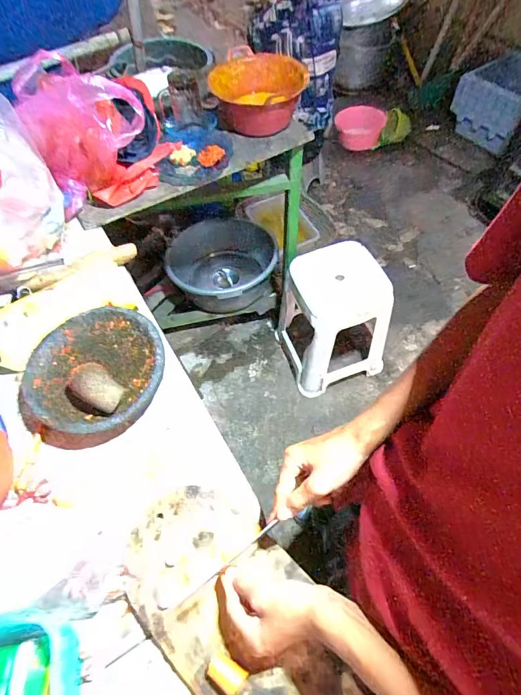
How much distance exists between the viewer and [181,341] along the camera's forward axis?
165.3cm

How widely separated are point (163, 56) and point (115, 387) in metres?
2.244

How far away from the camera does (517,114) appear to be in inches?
83.06

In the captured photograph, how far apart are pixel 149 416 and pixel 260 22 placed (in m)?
1.965

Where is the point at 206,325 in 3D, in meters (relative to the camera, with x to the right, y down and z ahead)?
(-0.228, -0.092, 1.663)

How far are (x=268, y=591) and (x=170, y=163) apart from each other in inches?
34.29

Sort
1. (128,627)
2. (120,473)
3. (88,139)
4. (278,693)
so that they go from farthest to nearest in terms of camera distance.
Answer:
(88,139)
(120,473)
(128,627)
(278,693)

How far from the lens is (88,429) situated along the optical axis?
553 millimetres

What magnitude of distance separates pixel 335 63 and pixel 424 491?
90.69 inches

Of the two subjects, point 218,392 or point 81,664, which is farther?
point 218,392

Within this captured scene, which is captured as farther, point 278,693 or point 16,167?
point 16,167

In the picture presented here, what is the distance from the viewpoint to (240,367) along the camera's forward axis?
64.35 inches

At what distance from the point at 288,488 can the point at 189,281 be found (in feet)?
4.050

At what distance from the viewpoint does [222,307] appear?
60.80 inches

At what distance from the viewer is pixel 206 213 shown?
198.2 cm

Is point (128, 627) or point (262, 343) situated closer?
point (128, 627)

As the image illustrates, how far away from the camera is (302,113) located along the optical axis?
187.0 cm

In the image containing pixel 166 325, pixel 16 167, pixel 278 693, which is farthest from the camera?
pixel 166 325

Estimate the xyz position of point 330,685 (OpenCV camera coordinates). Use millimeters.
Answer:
(77, 372, 432)

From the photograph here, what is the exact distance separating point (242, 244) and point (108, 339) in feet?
3.949

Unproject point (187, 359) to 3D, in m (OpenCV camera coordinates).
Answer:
(-0.304, 0.049, 1.644)

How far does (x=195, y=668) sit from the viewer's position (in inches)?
17.33

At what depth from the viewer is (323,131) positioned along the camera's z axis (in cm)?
204.8
